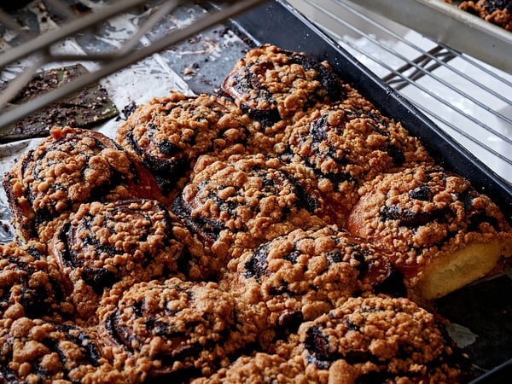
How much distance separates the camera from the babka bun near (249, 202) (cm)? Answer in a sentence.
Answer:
It's roughly 54.8 cm from the lens.
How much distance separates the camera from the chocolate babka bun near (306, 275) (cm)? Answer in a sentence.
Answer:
It's roughly 50.7 cm from the lens.
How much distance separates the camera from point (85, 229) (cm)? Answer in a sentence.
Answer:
It's roughly 52.3 cm from the lens.
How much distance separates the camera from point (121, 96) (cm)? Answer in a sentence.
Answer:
It's roughly 70.9 cm from the lens.
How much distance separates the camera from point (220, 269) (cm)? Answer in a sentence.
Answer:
It's roughly 54.0 cm from the lens.
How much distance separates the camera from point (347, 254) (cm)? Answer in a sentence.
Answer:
It's roughly 51.5 cm from the lens.
